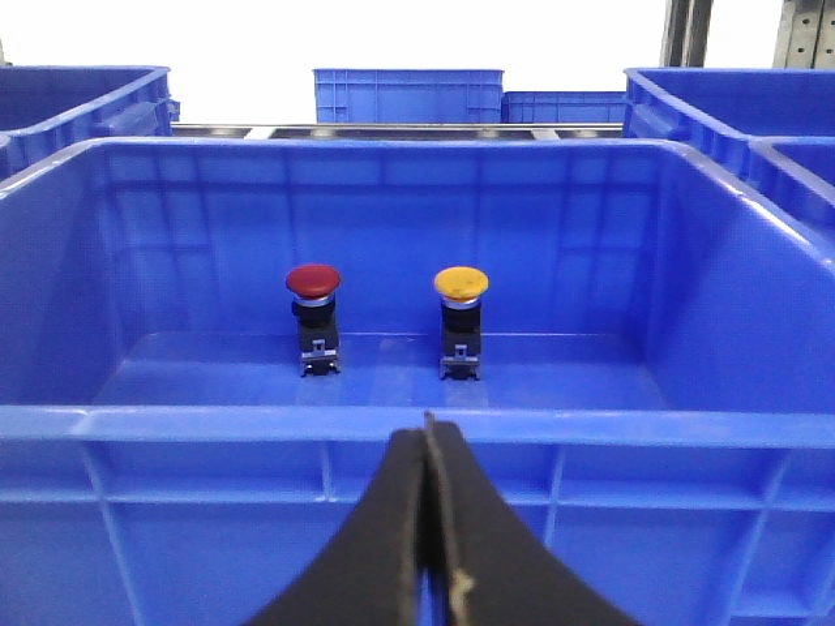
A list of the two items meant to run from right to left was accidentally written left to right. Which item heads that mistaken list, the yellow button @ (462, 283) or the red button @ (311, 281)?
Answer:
the red button
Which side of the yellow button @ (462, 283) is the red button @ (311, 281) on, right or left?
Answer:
left
